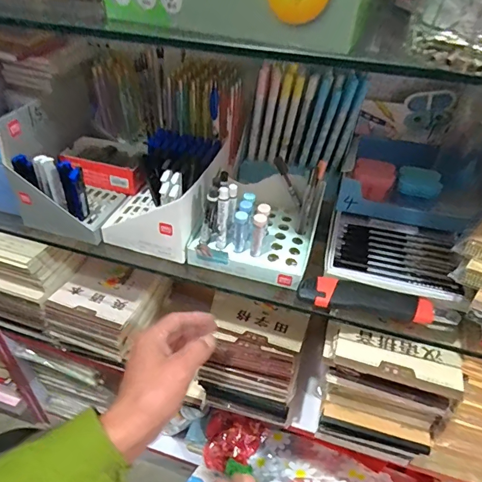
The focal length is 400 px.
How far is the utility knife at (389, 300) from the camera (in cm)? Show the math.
Edge pixels: (298, 287), (461, 317)
Actual size parallel to the image plane ≈ 17.9 cm
Apparent size = √((461 − 298)² + (317 − 287)²) = 166 px
Distance from the camera = focal length × actual size ÷ apparent size = 400 × 17.9 ÷ 166 = 43.1 cm
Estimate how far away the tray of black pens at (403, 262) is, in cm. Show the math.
Edge pixels: (325, 257), (463, 289)
Actual size parallel to the image plane ≈ 17.3 cm
Apparent size = √((463 − 325)² + (289 − 257)²) = 142 px
Distance from the camera = focal length × actual size ÷ apparent size = 400 × 17.3 ÷ 142 = 48.7 cm
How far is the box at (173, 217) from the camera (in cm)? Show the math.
Edge pixels: (227, 139), (172, 262)
Actual size parallel to the image plane ≈ 17.4 cm
Apparent size = √((227 − 172)² + (262 − 139)²) = 135 px
Distance from the camera = focal length × actual size ÷ apparent size = 400 × 17.4 ÷ 135 = 51.6 cm
